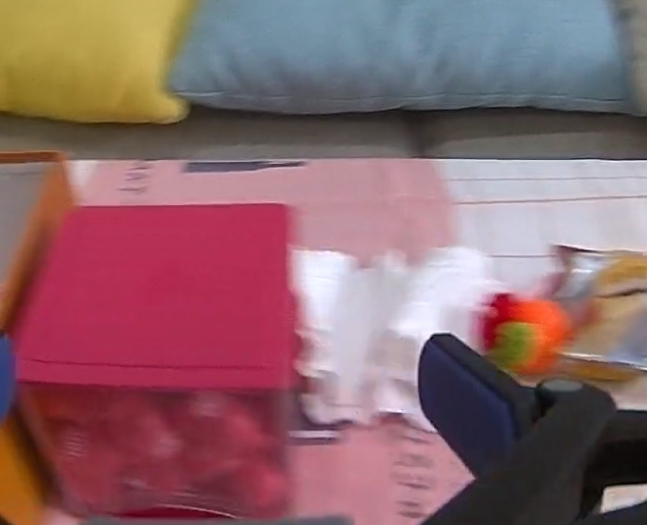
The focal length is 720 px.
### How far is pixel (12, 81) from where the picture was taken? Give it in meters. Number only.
0.605

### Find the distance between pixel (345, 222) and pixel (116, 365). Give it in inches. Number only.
10.8

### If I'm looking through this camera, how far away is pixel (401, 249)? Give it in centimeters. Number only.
50.9

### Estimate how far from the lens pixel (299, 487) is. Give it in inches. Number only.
14.6

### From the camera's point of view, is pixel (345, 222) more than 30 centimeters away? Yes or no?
Yes

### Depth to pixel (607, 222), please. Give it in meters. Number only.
0.523

